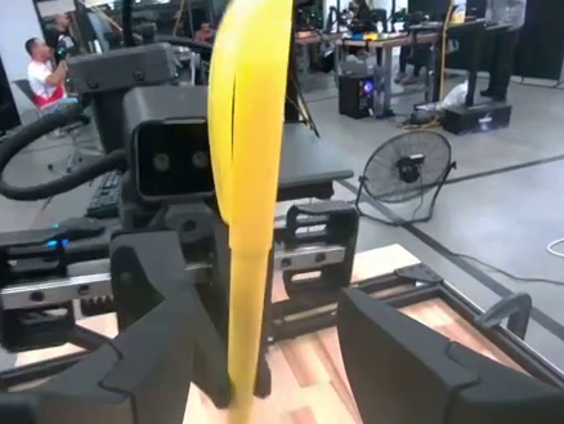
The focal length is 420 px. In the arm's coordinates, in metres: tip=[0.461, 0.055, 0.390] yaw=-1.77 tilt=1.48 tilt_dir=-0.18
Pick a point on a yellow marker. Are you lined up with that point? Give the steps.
Yellow marker: pixel (251, 49)
Going straight down, the gripper lands at: (269, 305)
Error right in the picture ≈ 0.002 m
Error up in the picture ≈ 0.004 m
Picture right, in the arm's axes = (cos(yaw), sin(yaw)) = (cos(-1.77), sin(-1.77)) = (-0.198, -0.980)
Picture up, in the arm's axes = (-sin(yaw), cos(yaw)) = (0.980, -0.198)
Move = error right × picture right + error up × picture up = 0.002 × (-0.198, -0.980) + 0.004 × (0.980, -0.198) = (0.004, -0.003) m
Target = tip + move = (0.461, 0.055) + (0.004, -0.003) = (0.465, 0.052) m
Distance to move = √(0.004² + (-0.003)²) = 0.005 m
Lined up (within 0.02 m)? 0.005 < 0.02, so yes
